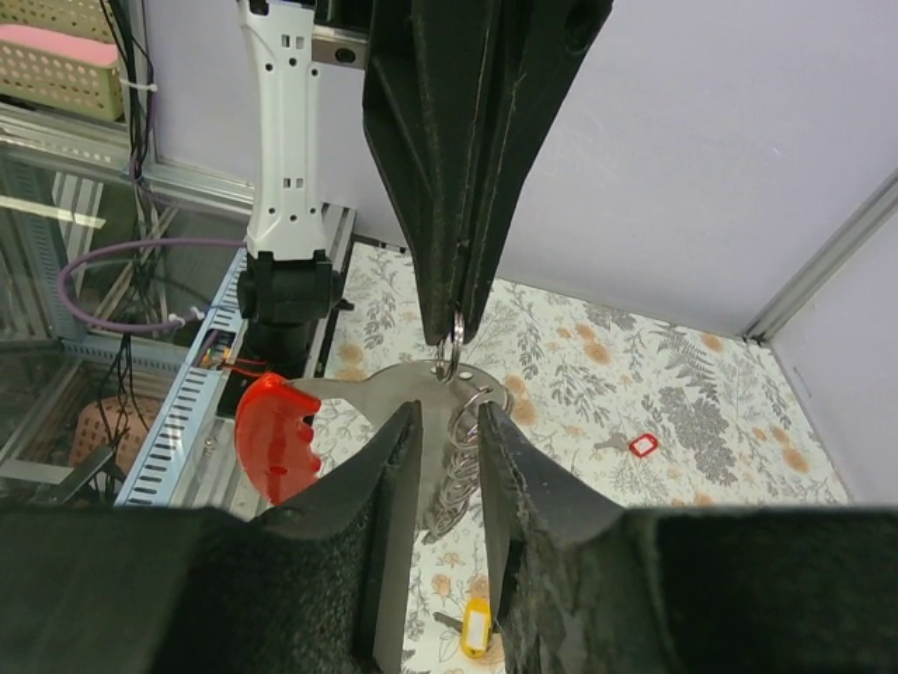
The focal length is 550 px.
After img = np.flipud(img), which side of the red tag at <277, 437> is the yellow-headed key at <476, 626> on, left or right?
Answer:
right
Dragging both straight at the camera, does the yellow-headed key at <476, 626> reach it before the red tag at <277, 437>?
Answer:
no
Suppose the yellow-headed key at <476, 626> is dragged straight away from the red tag at <277, 437>. Which way does it move in the camera's view, right or left?
Answer:
right
Under the convention that brightness falls off with distance from the lens in a depth image, which object shows up more dimly, the red tag at <277, 437> or the yellow-headed key at <476, 626>?
Answer:
the yellow-headed key
